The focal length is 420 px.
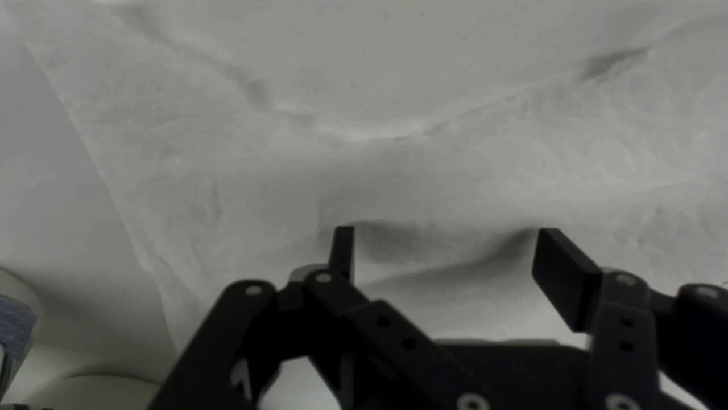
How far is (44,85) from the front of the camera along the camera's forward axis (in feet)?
0.443

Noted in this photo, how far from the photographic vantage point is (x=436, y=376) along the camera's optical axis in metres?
0.075

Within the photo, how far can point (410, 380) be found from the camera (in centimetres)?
7.4

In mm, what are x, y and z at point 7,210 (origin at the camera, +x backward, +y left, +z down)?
(-166, 143, 2)

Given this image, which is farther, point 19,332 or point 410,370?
point 19,332

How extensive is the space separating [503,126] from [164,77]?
0.371ft

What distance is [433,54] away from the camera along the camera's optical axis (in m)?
0.130

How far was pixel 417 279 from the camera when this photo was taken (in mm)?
190

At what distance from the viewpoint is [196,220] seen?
16.9 centimetres

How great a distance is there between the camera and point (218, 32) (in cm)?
12.5

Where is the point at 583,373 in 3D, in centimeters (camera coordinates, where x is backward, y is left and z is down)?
(-8.4, -4.4, 3.4)

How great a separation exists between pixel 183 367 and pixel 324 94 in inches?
3.54

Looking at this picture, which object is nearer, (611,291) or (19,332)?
(611,291)

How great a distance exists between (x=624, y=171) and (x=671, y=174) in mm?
18

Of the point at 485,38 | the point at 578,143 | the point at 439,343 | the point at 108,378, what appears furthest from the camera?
the point at 108,378

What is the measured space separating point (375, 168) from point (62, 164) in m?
0.114

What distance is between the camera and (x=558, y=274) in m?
0.144

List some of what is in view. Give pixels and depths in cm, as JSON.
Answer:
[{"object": "creased napkin", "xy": [187, 148], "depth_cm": 14.9}]
